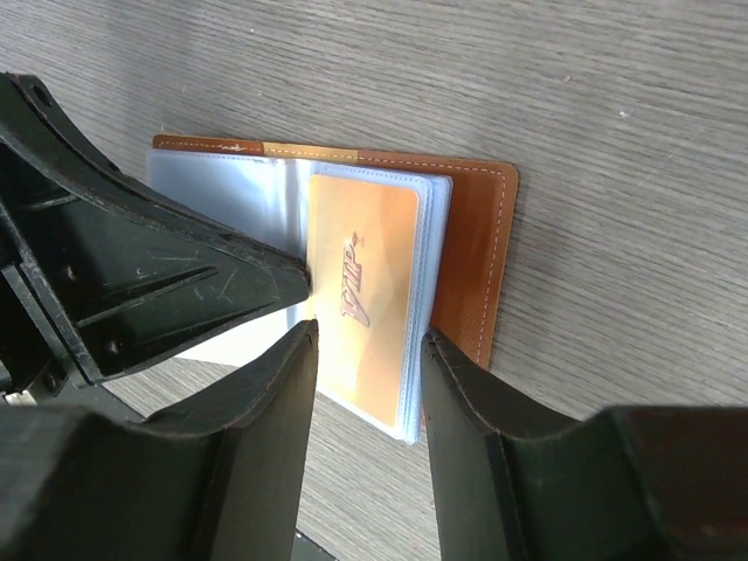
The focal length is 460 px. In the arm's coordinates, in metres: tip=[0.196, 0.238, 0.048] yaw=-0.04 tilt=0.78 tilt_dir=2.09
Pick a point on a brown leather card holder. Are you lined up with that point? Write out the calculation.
Brown leather card holder: pixel (484, 186)
Going straight down, the gripper lands at: (387, 322)
Offset right in the picture ≈ 0.027 m
Offset up in the picture ≈ 0.048 m
Picture right, in the arm's axes = (cos(yaw), sin(yaw)) = (cos(-0.04), sin(-0.04)) = (0.999, -0.040)
Picture up, in the arm's axes = (-sin(yaw), cos(yaw)) = (0.040, 0.999)
Move = offset right × picture right + offset up × picture up = 0.027 × (0.999, -0.040) + 0.048 × (0.040, 0.999) = (0.029, 0.047) m
New position = tip + move = (0.196, 0.238) + (0.029, 0.047) = (0.225, 0.285) m
Distance to move = √(0.029² + 0.047²) = 0.055 m
Lined up (within 0.02 m)? 0.055 ≥ 0.02, so no
